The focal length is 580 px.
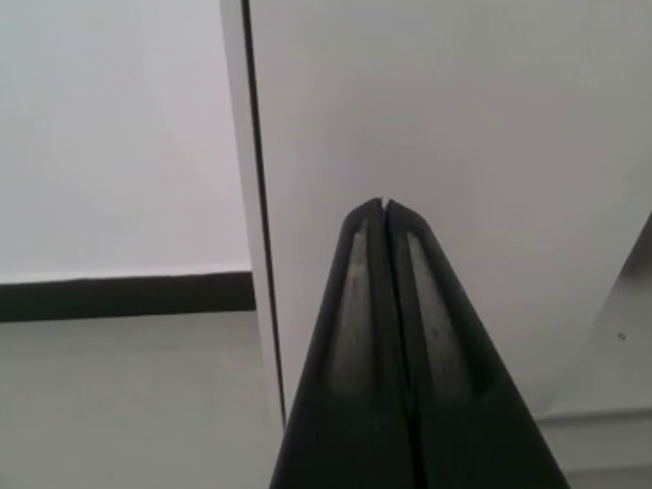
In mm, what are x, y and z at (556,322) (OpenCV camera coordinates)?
(165, 56, 409)

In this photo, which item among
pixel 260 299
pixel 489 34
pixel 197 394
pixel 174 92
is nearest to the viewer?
pixel 489 34

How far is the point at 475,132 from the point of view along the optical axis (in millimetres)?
286

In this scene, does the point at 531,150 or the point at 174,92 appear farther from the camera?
the point at 174,92

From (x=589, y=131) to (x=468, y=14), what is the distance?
9.9 cm

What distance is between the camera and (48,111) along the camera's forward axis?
1.847ft

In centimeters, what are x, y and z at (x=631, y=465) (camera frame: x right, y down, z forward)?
(33.7, 24.3, 62.5)

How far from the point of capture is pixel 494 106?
0.28m

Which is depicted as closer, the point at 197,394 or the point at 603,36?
the point at 603,36

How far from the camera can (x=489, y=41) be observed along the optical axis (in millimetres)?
252

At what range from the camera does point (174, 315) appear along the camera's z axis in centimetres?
76.5

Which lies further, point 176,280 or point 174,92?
point 176,280

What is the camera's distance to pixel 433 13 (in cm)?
24.0

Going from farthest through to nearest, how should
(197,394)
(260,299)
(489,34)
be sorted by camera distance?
(197,394) → (260,299) → (489,34)

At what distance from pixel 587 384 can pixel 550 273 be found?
23.7cm

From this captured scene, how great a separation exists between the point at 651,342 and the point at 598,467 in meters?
0.15

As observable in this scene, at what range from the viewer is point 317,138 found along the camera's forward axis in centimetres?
27.6

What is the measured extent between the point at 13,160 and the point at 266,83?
1.503 ft

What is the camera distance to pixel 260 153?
278mm

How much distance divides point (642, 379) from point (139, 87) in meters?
0.56

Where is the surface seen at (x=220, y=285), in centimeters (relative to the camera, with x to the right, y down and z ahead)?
(-13.3, 5.2, 73.4)

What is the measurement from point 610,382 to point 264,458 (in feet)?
1.21

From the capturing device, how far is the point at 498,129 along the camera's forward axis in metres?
0.29
